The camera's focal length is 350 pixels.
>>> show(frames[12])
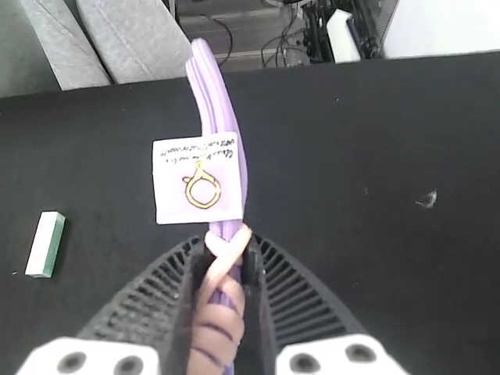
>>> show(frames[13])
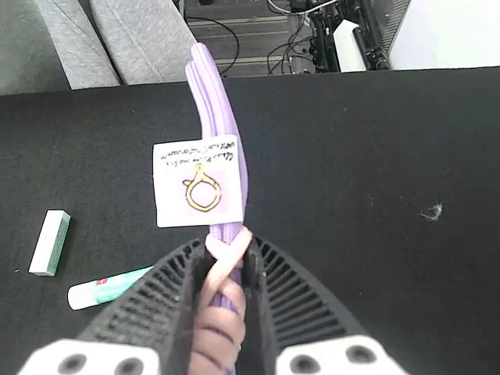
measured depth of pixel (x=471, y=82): 0.39 meters.
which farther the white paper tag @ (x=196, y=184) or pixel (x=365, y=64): Pixel (x=365, y=64).
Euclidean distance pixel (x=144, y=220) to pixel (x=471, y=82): 0.38 meters.
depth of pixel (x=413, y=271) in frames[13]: 0.31 meters.
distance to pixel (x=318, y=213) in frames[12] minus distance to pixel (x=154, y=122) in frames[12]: -0.06 meters.
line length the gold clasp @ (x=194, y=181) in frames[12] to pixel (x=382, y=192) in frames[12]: 0.25 meters.
